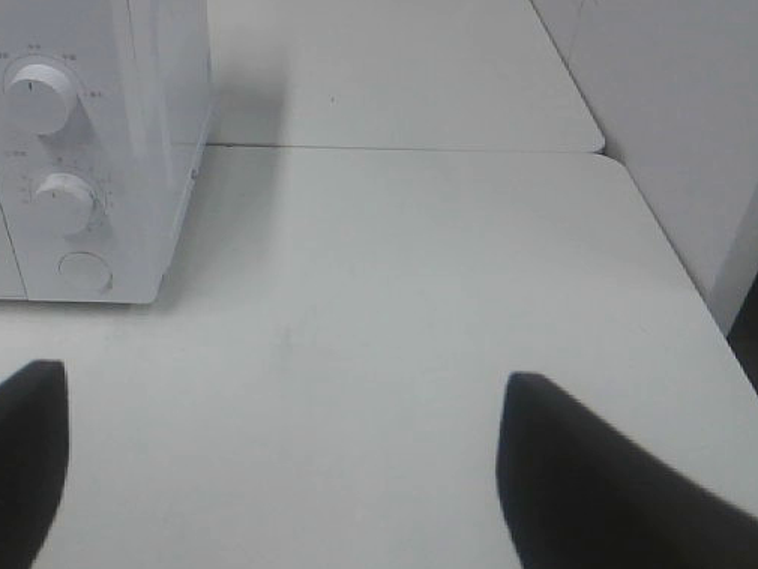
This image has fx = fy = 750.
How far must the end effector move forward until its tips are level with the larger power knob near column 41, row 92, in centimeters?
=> roughly 31.7 centimeters
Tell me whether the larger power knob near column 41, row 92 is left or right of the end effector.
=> left
